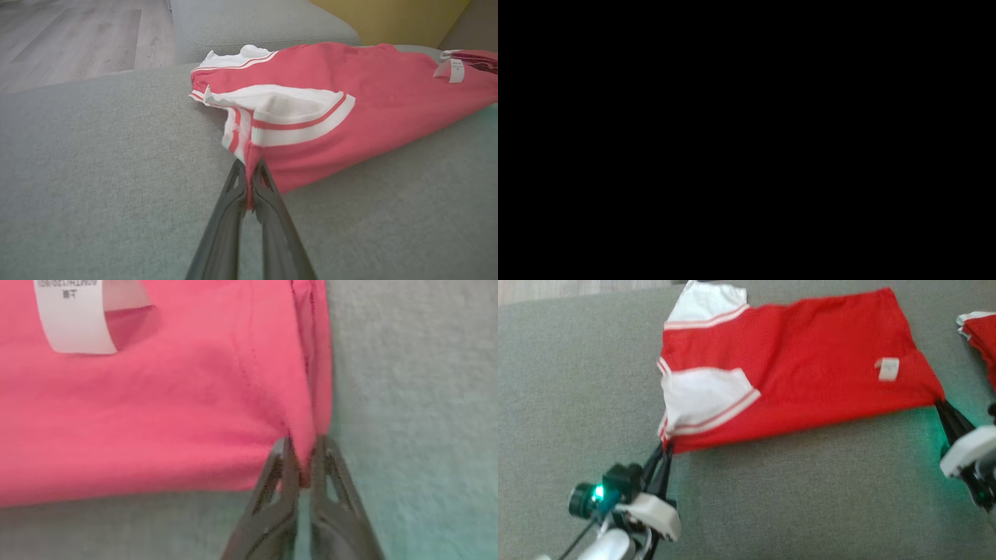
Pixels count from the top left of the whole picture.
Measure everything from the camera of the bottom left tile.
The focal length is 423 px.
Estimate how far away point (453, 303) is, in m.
0.161
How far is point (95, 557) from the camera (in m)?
0.123
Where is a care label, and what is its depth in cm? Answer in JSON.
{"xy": [80, 298], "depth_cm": 13.0}
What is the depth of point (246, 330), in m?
0.129
